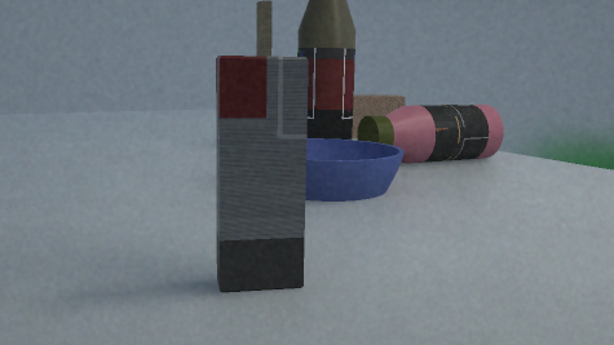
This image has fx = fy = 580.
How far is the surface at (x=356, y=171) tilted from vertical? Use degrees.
about 17°
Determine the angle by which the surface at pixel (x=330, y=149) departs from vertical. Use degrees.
about 18°
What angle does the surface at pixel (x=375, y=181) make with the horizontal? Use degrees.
about 67°
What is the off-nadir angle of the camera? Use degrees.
about 79°
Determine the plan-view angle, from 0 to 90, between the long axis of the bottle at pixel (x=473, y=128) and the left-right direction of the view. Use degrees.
about 26°
